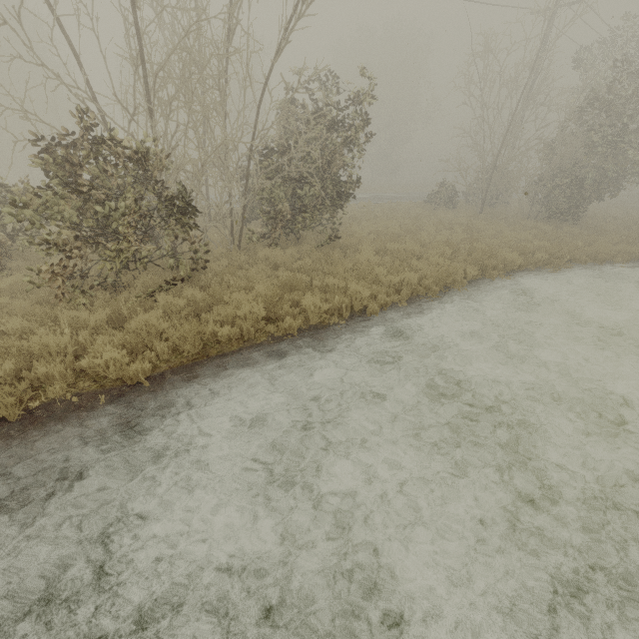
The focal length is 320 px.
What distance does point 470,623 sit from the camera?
9.53ft

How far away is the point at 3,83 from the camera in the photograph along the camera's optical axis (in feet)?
75.0

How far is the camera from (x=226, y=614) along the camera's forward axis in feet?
9.21

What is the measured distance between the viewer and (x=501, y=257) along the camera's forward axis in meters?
11.0

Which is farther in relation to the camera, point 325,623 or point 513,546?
point 513,546

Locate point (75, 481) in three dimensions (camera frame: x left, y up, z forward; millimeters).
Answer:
(2797, -1859, 3660)

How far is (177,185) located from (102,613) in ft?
22.9

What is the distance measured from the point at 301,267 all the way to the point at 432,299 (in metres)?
3.82

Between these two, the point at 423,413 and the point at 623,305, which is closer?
the point at 423,413

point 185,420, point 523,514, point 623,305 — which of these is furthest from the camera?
point 623,305

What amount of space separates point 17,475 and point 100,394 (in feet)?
4.29

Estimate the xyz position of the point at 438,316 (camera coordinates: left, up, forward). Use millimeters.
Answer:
(-2950, 86, 7898)

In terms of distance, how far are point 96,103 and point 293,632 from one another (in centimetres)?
1044

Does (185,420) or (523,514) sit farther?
(185,420)

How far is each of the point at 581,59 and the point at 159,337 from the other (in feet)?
85.5

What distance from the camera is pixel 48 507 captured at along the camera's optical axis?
3404 millimetres

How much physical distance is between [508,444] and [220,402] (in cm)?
433

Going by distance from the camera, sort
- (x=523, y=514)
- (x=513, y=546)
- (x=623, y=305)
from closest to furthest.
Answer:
(x=513, y=546), (x=523, y=514), (x=623, y=305)

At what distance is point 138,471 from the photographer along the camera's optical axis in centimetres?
382

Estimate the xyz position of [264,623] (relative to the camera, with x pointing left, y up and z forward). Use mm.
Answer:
(484, -2654, 2789)

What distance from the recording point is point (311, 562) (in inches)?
126
